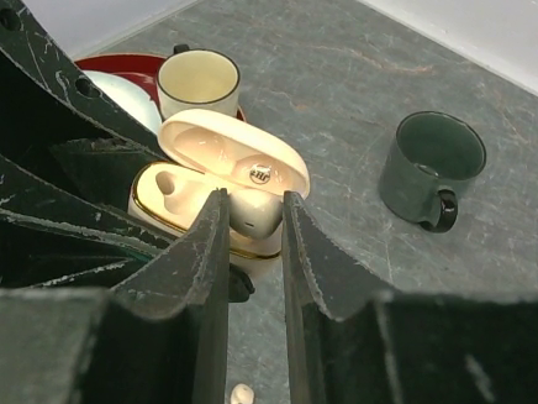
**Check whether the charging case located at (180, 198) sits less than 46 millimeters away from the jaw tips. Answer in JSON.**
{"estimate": true}

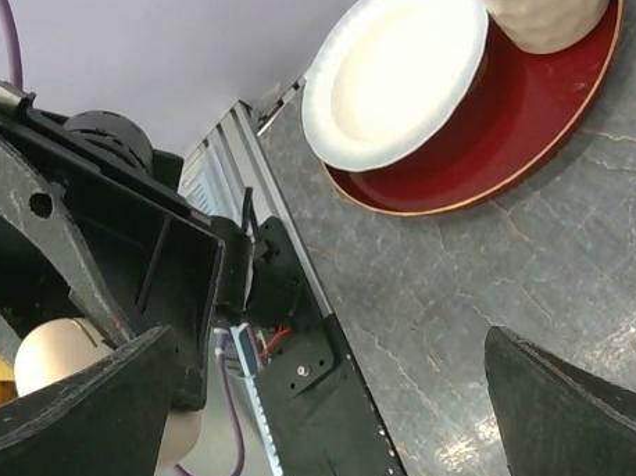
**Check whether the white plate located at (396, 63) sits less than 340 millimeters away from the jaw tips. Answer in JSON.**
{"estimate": false}

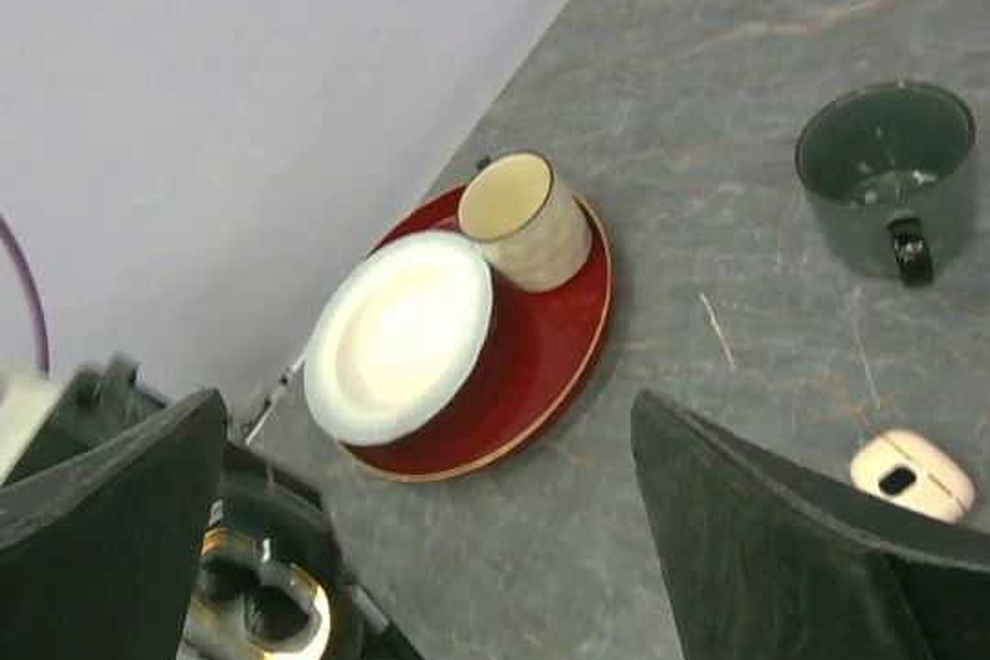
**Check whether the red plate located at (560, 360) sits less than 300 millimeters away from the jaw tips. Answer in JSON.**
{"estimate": false}

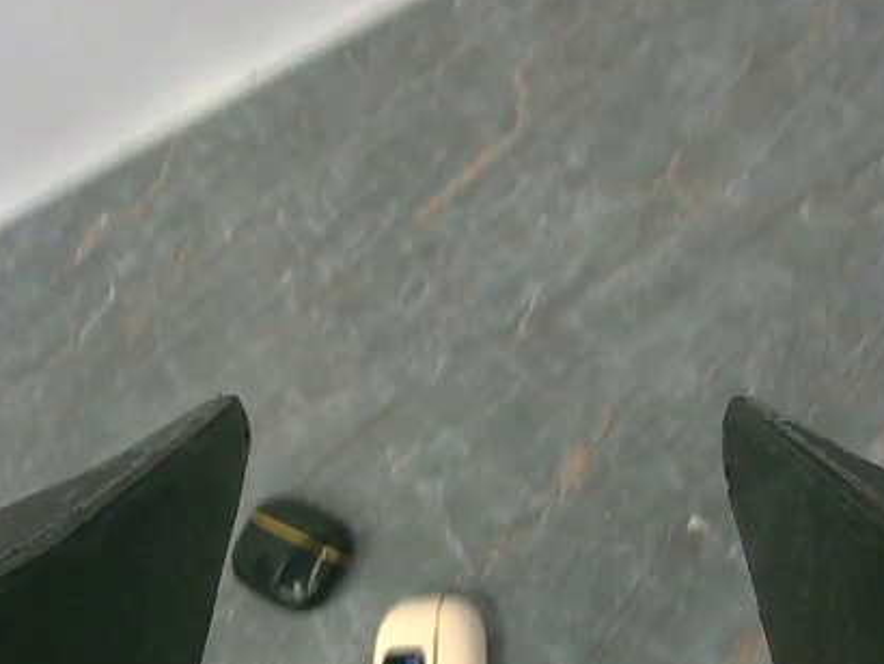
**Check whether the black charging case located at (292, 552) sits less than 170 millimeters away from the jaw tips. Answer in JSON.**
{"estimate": false}

